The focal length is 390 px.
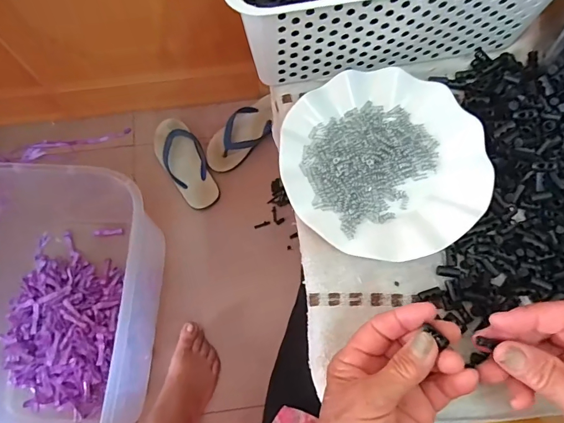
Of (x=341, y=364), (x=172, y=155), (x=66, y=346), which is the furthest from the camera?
(x=172, y=155)

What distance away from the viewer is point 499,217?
35.4 centimetres

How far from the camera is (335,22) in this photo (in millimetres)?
325

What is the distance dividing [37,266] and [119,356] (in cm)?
39.4

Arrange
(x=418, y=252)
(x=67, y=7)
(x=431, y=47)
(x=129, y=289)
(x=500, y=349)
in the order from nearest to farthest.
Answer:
1. (x=500, y=349)
2. (x=418, y=252)
3. (x=431, y=47)
4. (x=129, y=289)
5. (x=67, y=7)

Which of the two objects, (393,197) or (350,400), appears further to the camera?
(393,197)

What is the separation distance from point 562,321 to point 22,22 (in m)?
0.862

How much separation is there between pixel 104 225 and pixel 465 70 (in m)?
0.762

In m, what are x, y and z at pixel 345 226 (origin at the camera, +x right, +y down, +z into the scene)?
(0.056, 0.013, 0.345)

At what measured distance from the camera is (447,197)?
35.6 centimetres

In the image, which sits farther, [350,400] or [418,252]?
[418,252]

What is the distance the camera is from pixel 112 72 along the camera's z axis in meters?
0.833

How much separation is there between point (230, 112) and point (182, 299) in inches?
17.92

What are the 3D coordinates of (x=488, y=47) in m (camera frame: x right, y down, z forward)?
(0.210, -0.166, 0.401)

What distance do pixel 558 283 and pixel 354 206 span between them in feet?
0.592

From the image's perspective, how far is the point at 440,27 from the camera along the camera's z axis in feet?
1.169

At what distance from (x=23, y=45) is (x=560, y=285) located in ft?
2.899

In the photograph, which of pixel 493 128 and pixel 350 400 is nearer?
pixel 350 400

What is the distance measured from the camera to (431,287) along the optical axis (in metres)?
0.339

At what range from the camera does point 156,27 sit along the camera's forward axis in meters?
0.756

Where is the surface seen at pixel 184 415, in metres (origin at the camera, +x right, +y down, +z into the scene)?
(-0.174, 0.363, 0.700)

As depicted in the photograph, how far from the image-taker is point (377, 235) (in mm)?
344

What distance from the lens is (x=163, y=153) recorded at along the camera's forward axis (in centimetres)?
89.8
